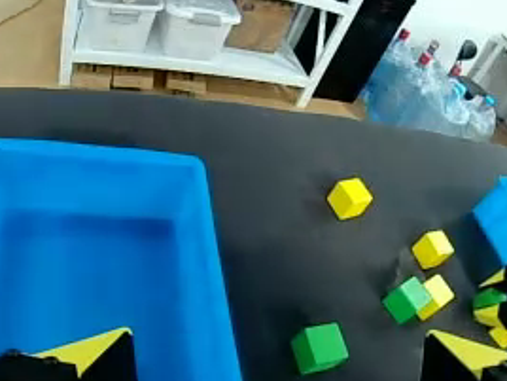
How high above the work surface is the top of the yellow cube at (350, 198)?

2.9 cm.

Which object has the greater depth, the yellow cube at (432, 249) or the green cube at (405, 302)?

The yellow cube.

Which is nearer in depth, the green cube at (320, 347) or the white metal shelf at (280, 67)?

The green cube.

